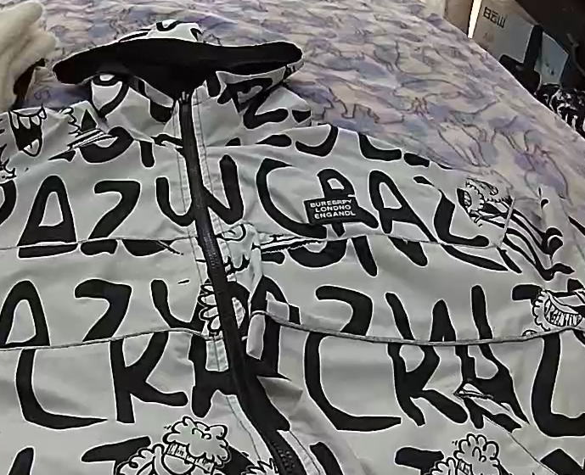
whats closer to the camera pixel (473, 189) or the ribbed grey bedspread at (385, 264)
no ribbed grey bedspread visible

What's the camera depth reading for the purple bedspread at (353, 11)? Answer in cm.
95.4

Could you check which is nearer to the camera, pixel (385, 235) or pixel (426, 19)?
pixel (385, 235)

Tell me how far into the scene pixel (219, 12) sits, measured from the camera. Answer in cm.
85.1

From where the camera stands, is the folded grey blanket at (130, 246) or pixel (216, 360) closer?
not found

